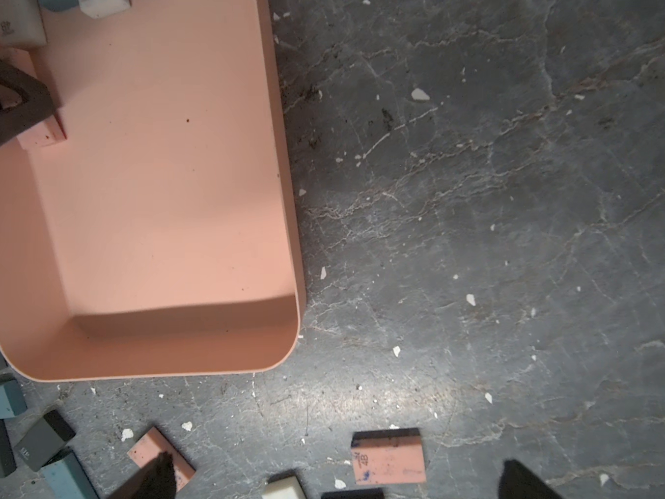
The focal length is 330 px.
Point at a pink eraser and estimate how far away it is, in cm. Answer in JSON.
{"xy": [385, 458], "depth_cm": 20.5}
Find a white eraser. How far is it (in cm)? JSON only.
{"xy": [284, 497], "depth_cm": 22.3}
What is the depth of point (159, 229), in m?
0.208
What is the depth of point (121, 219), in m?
0.210
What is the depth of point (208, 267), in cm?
20.8
